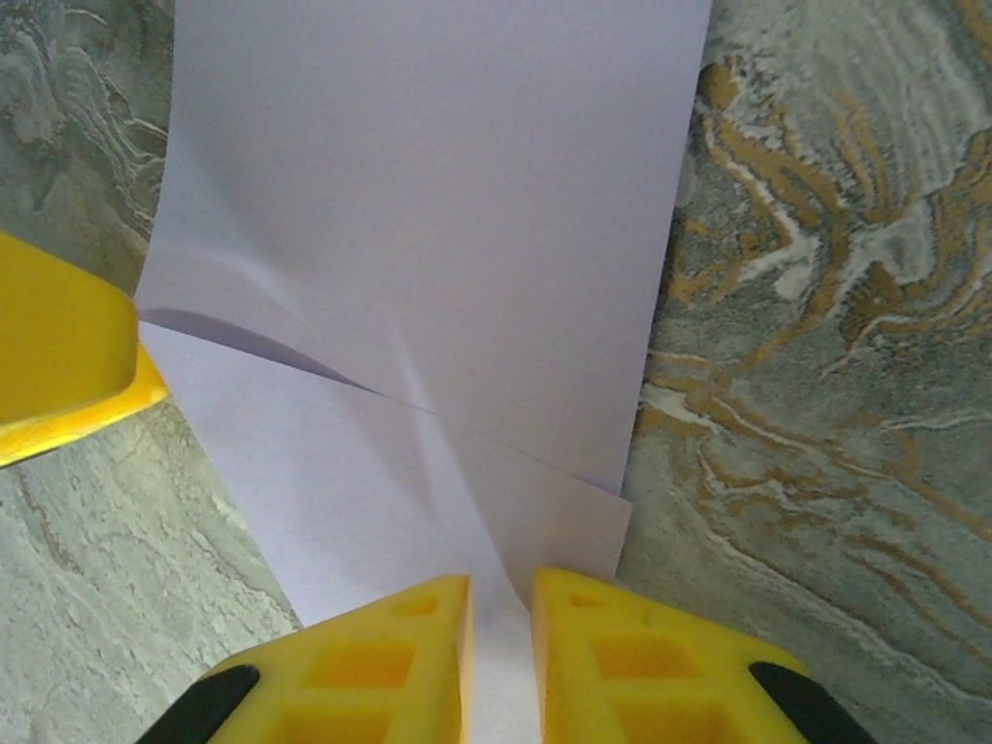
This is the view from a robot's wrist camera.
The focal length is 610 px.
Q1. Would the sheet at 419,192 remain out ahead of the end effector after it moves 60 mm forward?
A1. No.

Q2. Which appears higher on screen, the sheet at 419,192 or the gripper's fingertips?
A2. The sheet at 419,192.

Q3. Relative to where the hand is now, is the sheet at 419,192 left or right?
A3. Left.

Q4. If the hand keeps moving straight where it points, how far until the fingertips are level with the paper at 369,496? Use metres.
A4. 0.018 m.

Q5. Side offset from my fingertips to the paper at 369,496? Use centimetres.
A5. 2.3 cm left.

